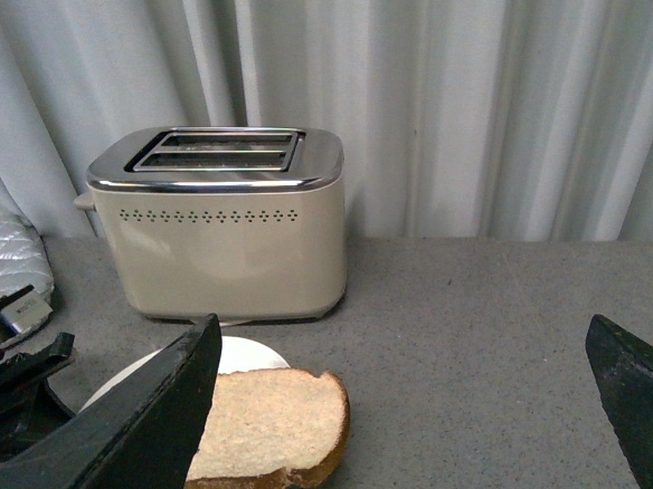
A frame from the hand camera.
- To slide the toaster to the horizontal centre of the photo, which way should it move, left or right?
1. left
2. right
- 2.
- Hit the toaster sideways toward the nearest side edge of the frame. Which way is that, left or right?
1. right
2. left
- 2.
